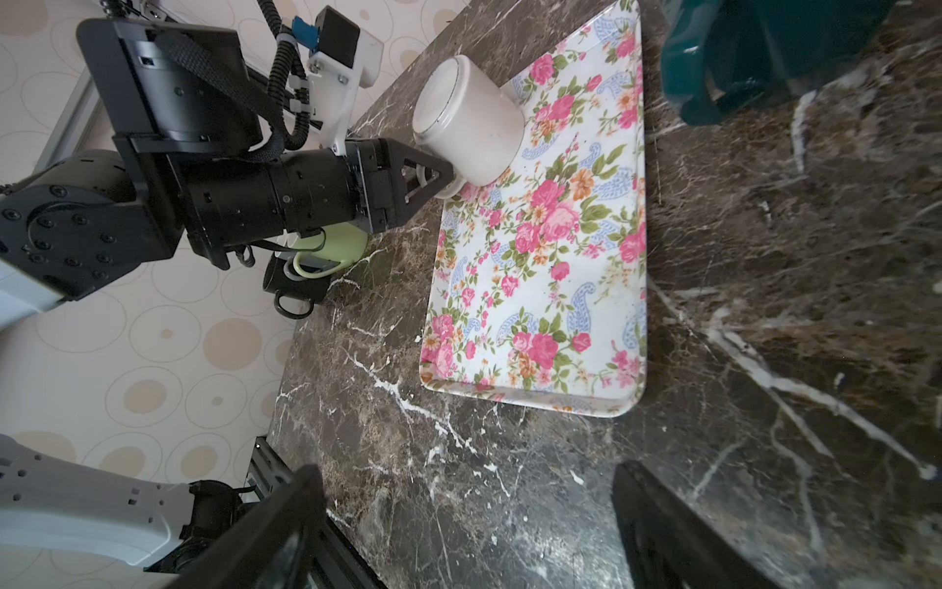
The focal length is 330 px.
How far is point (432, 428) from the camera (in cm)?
31.7
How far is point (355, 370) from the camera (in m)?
0.467
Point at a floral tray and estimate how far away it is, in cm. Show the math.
Location: (537, 307)
Opposite edges: (527, 405), (579, 30)
Apparent size = sqrt((579 - 527)^2 + (405 - 30)^2) = 379 px
Actual size: about 29.9 cm
Depth = focal length * actual size / apparent size = 330 * 29.9 / 379 = 26.0 cm
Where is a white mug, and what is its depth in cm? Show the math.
Location: (469, 123)
Opposite edges: (424, 87), (515, 155)
Apparent size = sqrt((515 - 424)^2 + (155 - 87)^2) = 114 px
Actual size: about 10.4 cm
Depth = focal length * actual size / apparent size = 330 * 10.4 / 114 = 30.1 cm
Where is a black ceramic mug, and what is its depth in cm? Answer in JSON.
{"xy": [309, 291], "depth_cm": 61.9}
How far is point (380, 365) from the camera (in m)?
0.418
